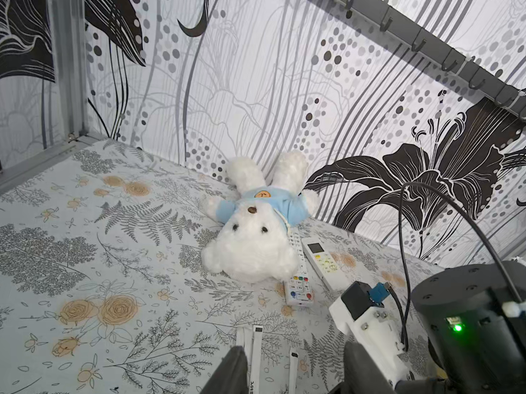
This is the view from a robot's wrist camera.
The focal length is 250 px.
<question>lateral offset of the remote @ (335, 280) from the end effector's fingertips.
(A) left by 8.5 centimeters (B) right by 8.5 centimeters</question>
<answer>(B)</answer>
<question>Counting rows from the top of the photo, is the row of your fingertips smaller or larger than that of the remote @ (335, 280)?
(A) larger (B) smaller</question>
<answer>(A)</answer>
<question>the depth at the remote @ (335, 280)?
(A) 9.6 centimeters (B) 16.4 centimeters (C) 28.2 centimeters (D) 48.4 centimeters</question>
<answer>(D)</answer>
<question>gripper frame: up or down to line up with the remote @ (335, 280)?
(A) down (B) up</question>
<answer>(A)</answer>
